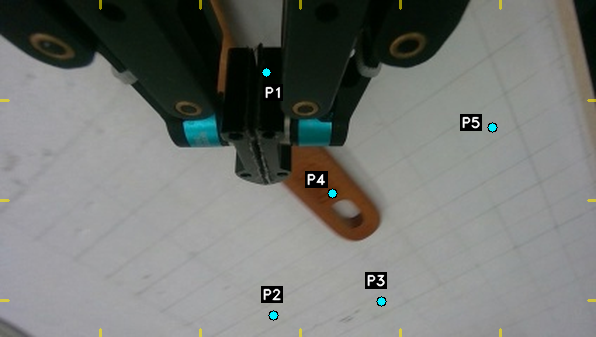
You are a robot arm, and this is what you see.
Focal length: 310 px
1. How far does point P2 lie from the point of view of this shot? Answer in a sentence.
The camera's distance to point P2 comes out to 19.6 centimetres.
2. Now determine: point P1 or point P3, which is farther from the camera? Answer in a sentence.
Looking at point P1 and point P3, the one further back is point P3.
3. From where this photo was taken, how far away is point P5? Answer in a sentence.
Along the camera's viewing axis, point P5 is 13.8 centimetres out.
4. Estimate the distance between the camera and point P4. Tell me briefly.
Point P4 lies at roughly 14.7 centimetres from the camera.
